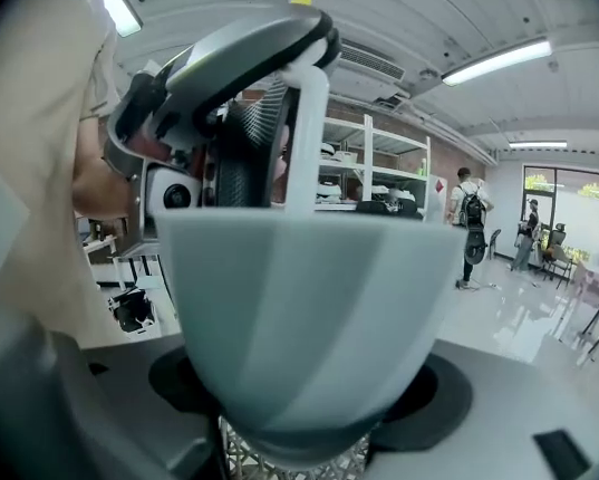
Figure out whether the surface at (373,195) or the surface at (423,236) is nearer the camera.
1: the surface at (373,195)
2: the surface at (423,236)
2: the surface at (423,236)
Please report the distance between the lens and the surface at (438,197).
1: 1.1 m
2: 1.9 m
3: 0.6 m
2: 1.9 m
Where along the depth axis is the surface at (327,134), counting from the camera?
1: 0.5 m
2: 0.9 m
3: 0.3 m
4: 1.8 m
4: 1.8 m
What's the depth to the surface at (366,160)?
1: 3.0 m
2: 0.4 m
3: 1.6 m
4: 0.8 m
3: 1.6 m
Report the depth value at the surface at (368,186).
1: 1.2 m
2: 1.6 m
2: 1.6 m
